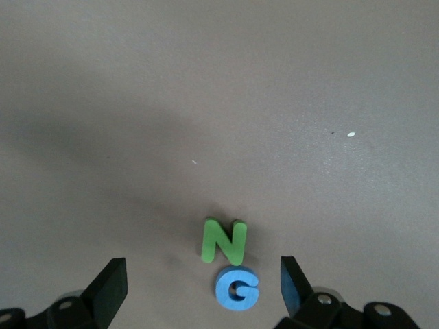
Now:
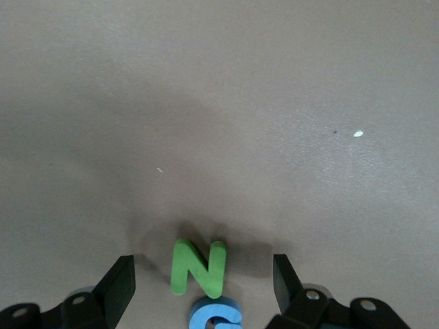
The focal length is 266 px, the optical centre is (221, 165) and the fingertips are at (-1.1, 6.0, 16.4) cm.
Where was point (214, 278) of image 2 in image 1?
[236, 249]
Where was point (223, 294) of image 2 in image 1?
[243, 262]
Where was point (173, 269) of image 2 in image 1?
[204, 241]
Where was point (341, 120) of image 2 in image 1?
[337, 123]
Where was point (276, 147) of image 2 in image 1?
[286, 145]
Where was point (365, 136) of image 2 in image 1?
[356, 136]
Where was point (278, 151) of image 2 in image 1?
[287, 147]
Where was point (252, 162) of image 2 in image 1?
[267, 156]
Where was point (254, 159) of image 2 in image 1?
[268, 154]
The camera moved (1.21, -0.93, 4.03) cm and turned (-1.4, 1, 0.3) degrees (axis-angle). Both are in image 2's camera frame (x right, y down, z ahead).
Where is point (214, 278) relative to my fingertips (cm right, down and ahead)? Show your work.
Same point in image 1: (236, 249)
Lens distortion: small
Without the rotation = (236, 249) rotated by (1.4, -1, -0.3) degrees = (232, 242)
Shift in y = 242 - 278 = -36 px
Pixels from centre = 242 - 165 = 77 px
Depth = (focal length * move down - pixels from centre * move ahead) / shift = (266 * (-0.93) - 77 * 4.03) / (-36) = (-247.38 - 310.31) / (-36) = -557.69 / (-36) = 15.5 cm
Right of the camera = (x - centre x) * depth / focal length = (214 - 221) * 15.5 / 266 = -0.4 cm
Down from the camera = (y - centre y) * depth / focal length = (278 - 165) * 15.5 / 266 = 6.6 cm
Offset = (right, down, depth) - fingertips = (-0.4, 6.6, 15.5) - (-1.1, 6.0, 16.4) = (0.7, 0.6, -0.9) cm
Between the fingers? yes
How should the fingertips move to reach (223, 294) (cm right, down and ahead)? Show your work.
Same point in image 1: (243, 262)
Lens distortion: small
Without the rotation = (243, 262) rotated by (1.4, -1, -0.3) degrees = (239, 254)
Shift in y = 254 - 294 = -40 px
Pixels from centre = 254 - 165 = 89 px
Depth = (focal length * move down - pixels from centre * move ahead) / shift = (266 * (-0.93) - 89 * 4.03) / (-40) = (-247.38 - 358.67) / (-40) = -606.05 / (-40) = 15.2 cm
Right of the camera = (x - centre x) * depth / focal length = (223 - 221) * 15.2 / 266 = 0.1 cm
Down from the camera = (y - centre y) * depth / focal length = (294 - 165) * 15.2 / 266 = 7.4 cm
Offset = (right, down, depth) - fingertips = (0.1, 7.4, 15.2) - (-1.1, 6.0, 16.4) = (1.2, 1.4, -1.2) cm
Between the fingers? maybe
